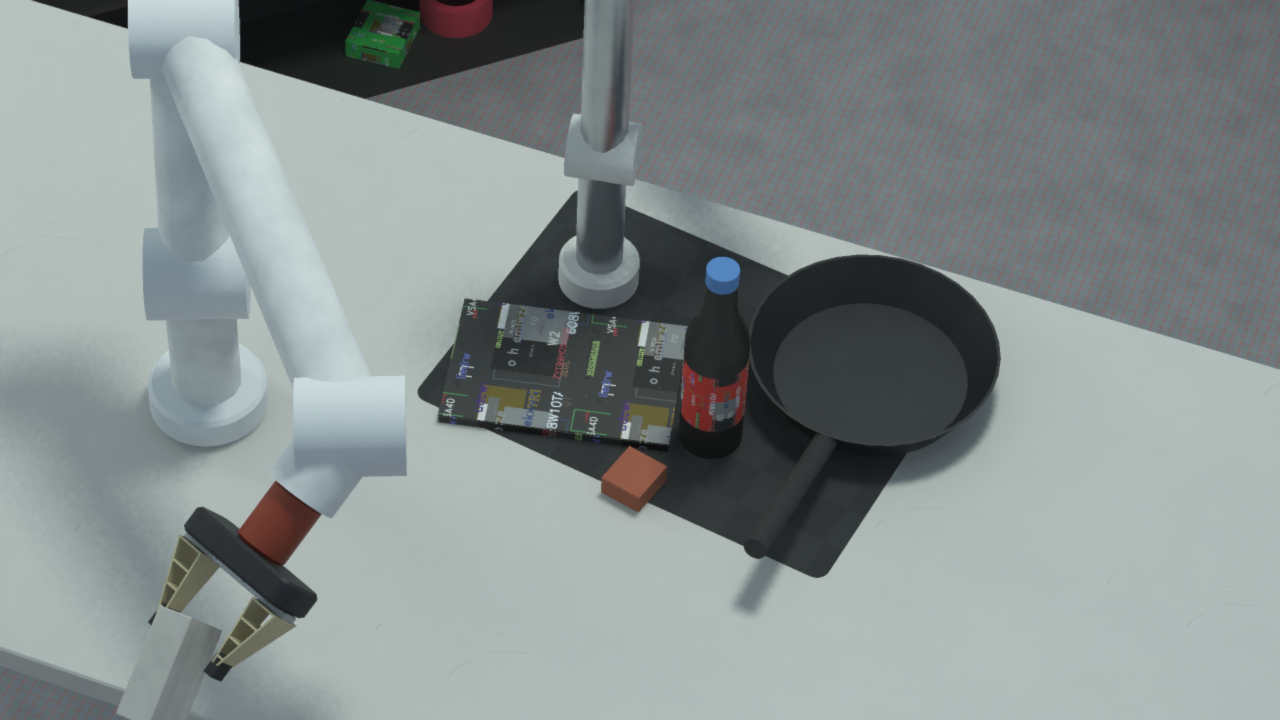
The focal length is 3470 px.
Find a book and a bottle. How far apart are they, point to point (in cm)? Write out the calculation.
Book: pixel (564, 375), depth ≈ 329.3 cm
Bottle: pixel (715, 367), depth ≈ 314.5 cm
Gap in the image plane ≈ 14.0 cm
Depth gap = 329.3 − 314.5 = 14.8 cm
Total distance = √(gap in the image plane² + depth gap²) = √(14.0² + 14.8²) = 20.4 cm
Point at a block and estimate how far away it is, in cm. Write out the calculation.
Pixel: (633, 479)
Edge pixels: (621, 502), (646, 455)
Span in the image = √((646 − 621)² + (502 − 455)²) = 53 px
Physical span ≈ 5.1 cm
Depth = focal length × physical span / span in the image = 3470 × 5.1 / 53 = 333.9 cm
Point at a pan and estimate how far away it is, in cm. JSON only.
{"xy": [867, 364], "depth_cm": 332.3}
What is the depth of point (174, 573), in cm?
288.8
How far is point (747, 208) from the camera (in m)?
4.61
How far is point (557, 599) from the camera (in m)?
3.13
